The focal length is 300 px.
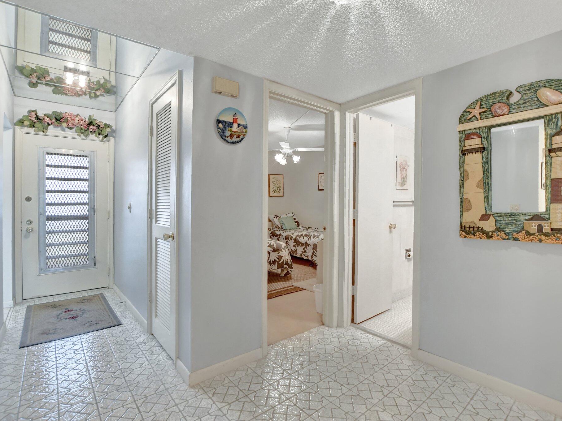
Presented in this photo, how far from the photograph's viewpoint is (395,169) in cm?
349

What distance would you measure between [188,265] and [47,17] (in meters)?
2.26

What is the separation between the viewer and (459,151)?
2.03 metres

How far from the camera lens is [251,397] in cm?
184

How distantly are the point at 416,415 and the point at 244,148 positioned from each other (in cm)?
197

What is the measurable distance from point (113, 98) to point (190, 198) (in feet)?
8.65

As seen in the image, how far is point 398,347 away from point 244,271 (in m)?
1.44

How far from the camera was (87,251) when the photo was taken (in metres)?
3.95

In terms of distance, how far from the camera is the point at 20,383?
6.50 ft

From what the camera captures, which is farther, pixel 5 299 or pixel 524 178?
pixel 5 299

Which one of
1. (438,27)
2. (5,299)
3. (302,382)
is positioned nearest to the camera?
(438,27)

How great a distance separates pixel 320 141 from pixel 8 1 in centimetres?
452

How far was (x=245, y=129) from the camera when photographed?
2179mm

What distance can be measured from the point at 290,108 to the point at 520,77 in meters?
2.13

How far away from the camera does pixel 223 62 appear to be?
6.71 feet

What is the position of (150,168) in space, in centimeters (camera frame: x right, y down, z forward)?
(-112, -37, 261)

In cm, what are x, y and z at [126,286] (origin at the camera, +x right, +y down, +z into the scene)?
(-175, 86, 341)

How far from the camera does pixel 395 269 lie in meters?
3.59

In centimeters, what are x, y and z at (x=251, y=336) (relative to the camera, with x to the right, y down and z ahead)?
(-22, 95, 226)

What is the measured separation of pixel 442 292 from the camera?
2.13 m

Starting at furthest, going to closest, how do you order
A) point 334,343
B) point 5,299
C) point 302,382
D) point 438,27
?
point 5,299 > point 334,343 > point 302,382 > point 438,27

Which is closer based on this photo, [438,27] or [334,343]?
[438,27]

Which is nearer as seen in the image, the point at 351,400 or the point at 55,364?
the point at 351,400
